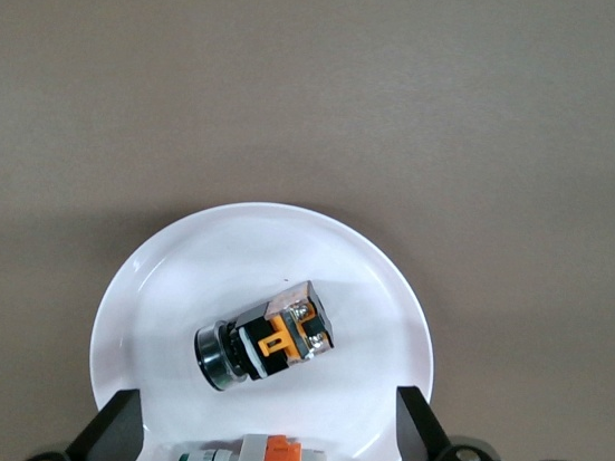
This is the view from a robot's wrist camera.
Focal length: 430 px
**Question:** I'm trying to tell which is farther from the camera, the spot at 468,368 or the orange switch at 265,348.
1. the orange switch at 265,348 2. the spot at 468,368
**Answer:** 2.

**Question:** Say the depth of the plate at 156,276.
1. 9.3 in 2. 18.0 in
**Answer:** 1.

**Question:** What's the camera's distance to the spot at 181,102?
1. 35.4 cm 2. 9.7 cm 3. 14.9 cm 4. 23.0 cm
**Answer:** 4.

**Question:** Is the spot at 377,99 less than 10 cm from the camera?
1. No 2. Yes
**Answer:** 1.

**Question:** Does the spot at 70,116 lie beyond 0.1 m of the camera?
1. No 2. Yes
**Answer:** 2.

